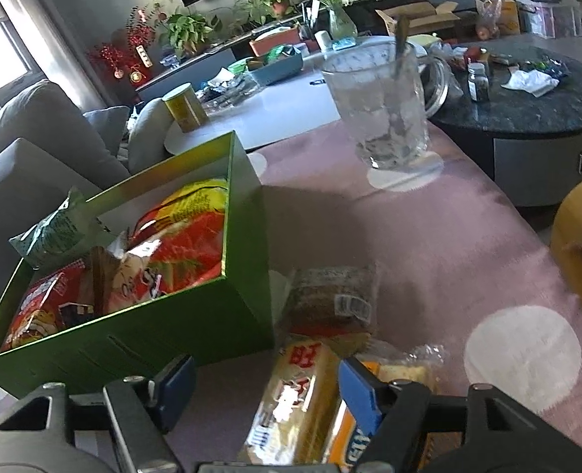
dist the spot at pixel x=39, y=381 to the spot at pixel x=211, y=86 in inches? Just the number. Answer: 39.8
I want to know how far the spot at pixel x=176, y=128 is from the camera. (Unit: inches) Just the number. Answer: 38.7
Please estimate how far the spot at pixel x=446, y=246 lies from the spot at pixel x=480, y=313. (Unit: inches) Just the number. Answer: 2.2
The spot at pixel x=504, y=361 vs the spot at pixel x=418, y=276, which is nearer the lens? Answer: spot at pixel x=504, y=361
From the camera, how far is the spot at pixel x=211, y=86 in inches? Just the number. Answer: 41.9
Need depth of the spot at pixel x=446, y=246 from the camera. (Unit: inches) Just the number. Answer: 9.1
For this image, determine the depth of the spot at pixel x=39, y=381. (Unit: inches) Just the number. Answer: 9.3
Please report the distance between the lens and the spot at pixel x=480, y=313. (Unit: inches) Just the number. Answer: 7.4
